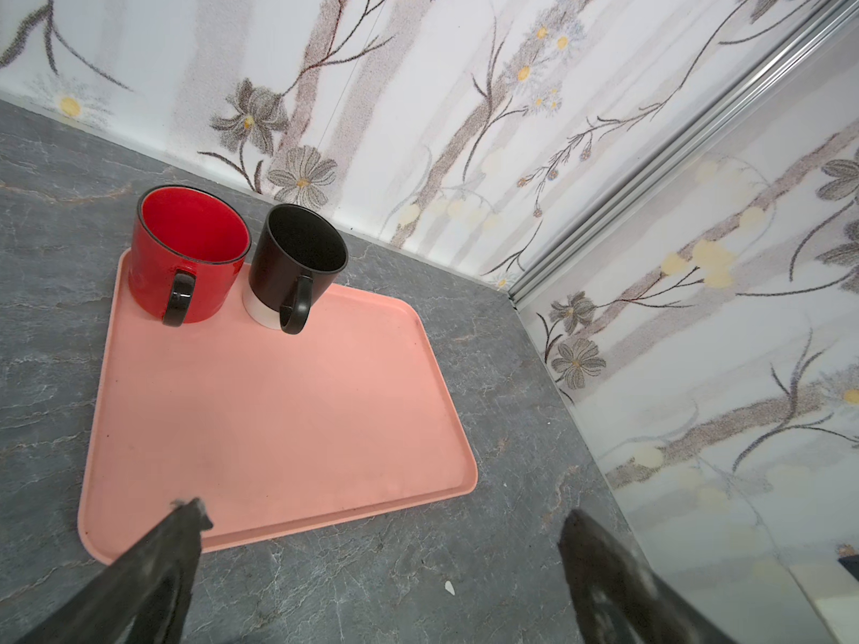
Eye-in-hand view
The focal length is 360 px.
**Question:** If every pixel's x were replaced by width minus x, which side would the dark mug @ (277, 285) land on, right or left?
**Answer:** right

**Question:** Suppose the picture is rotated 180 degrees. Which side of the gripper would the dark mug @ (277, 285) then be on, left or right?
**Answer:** right

